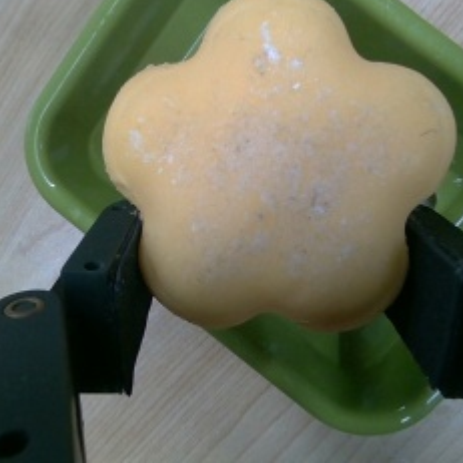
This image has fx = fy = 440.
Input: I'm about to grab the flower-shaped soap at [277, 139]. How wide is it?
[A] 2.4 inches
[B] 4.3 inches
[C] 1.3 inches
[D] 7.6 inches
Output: A
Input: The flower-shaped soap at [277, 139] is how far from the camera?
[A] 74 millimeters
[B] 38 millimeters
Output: A
